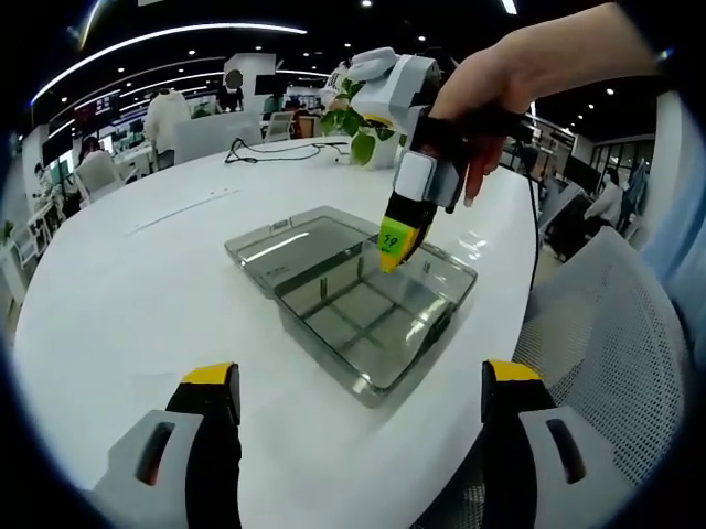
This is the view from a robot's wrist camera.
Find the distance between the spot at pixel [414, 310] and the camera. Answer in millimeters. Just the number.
231
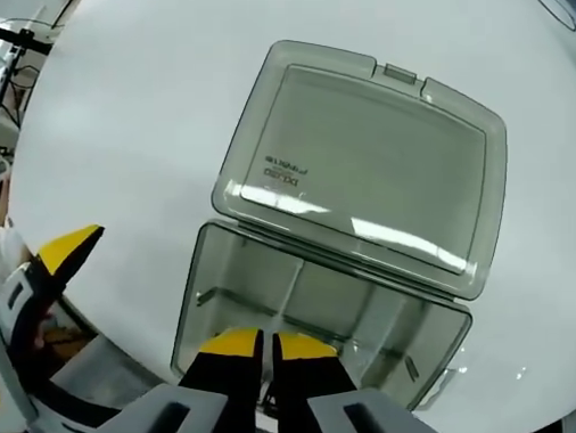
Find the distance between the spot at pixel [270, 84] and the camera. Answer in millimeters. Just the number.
129
